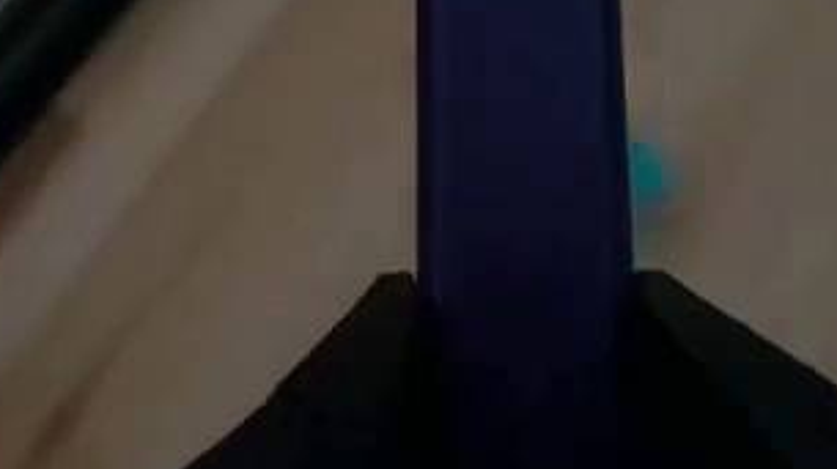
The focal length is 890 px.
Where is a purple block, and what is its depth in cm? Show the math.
Pixel: (525, 182)
Edge pixels: (418, 235), (629, 230)
Apparent size = √((629 − 418)² + (235 − 230)²) = 211 px
Actual size ≈ 2.3 cm
Distance from the camera = focal length × actual size ÷ apparent size = 890 × 2.3 ÷ 211 = 9.7 cm
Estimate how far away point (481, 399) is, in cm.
9.2
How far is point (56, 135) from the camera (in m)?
0.251
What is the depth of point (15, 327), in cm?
23.3
